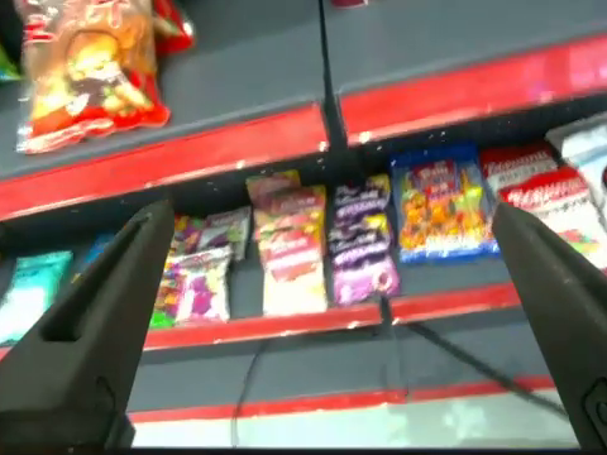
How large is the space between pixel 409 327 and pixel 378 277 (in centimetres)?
40.8

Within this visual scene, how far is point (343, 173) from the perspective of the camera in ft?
2.782

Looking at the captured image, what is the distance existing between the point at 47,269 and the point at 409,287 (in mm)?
764

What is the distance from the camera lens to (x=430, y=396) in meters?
0.978

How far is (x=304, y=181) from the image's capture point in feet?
2.857

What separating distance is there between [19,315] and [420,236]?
2.633 ft

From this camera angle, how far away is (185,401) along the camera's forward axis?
3.564ft

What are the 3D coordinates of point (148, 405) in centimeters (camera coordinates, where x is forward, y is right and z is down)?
(110.5, -41.0, 47.2)

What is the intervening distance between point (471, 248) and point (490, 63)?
388 millimetres

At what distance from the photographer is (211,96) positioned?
0.426m

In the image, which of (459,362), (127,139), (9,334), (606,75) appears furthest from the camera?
(459,362)

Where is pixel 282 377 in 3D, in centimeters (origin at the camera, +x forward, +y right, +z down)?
(105.7, -5.2, 38.1)

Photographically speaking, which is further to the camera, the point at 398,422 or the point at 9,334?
the point at 398,422

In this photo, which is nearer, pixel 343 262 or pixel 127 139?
pixel 127 139

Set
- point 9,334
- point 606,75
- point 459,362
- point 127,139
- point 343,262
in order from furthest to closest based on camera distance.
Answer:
point 459,362, point 9,334, point 343,262, point 127,139, point 606,75

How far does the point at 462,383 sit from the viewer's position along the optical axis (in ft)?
3.126

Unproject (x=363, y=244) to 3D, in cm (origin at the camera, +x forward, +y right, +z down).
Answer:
(74.2, 10.7, 3.2)

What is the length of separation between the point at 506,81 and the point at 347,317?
0.470 meters

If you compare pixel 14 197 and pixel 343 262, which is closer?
pixel 14 197

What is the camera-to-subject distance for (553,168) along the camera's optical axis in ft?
2.310

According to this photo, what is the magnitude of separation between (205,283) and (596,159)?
693 millimetres

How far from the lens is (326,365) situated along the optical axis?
1044 millimetres

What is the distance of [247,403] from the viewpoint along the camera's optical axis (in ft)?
3.428
